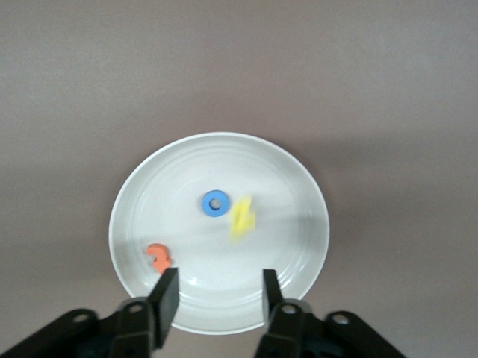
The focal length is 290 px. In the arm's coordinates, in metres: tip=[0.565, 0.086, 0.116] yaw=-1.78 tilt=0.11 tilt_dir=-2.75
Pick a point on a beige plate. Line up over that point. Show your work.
Beige plate: pixel (284, 194)
Spot straight below the gripper: (220, 217)
Offset right in the picture ≈ 0.061 m
Offset up in the picture ≈ 0.023 m
Picture right, in the arm's axes = (cos(yaw), sin(yaw)) = (cos(-1.78), sin(-1.78)) = (-0.208, -0.978)
Picture up, in the arm's axes = (-sin(yaw), cos(yaw)) = (0.978, -0.208)
Move = offset right × picture right + offset up × picture up = 0.061 × (-0.208, -0.978) + 0.023 × (0.978, -0.208) = (0.010, -0.064) m
Goal = tip + move = (0.565, 0.086) + (0.010, -0.064) = (0.575, 0.022) m
Distance to move = √(0.010² + (-0.064)²) = 0.065 m
Lined up already (within 0.02 m)? 0.065 ≥ 0.02, so no
